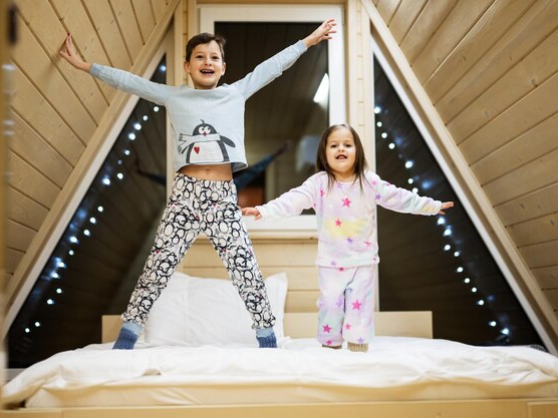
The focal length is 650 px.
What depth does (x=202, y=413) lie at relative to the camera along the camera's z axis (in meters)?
1.36

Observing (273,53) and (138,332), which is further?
(273,53)

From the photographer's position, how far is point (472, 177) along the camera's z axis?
273cm

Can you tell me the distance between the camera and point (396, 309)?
2.79 meters

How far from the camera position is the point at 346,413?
1374mm

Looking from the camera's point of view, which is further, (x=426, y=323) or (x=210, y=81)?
(x=426, y=323)

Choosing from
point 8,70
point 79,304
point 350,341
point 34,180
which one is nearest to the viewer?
point 8,70

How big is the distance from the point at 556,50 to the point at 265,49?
1345 mm

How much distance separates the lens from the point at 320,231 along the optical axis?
2.03m

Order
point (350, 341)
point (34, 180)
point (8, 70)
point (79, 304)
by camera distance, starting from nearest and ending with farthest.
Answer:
point (8, 70) → point (350, 341) → point (34, 180) → point (79, 304)

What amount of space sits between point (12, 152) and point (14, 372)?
99 centimetres

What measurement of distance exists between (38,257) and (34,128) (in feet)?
2.41

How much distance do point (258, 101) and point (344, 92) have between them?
0.38 meters

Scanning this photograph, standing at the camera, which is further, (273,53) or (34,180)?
(273,53)

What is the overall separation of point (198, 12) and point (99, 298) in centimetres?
130

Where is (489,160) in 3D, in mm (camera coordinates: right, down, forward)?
(814, -187, 2537)

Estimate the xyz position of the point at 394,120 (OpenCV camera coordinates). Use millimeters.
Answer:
(512, -390, 2890)

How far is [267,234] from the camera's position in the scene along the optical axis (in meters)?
2.69

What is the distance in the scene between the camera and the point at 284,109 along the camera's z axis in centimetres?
285

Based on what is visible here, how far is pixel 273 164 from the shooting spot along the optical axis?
282 cm

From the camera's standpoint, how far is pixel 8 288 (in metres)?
2.48

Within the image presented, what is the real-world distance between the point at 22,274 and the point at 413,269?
5.27 ft

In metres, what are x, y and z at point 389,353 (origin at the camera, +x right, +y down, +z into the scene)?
(0.26, 0.34, 1.54)
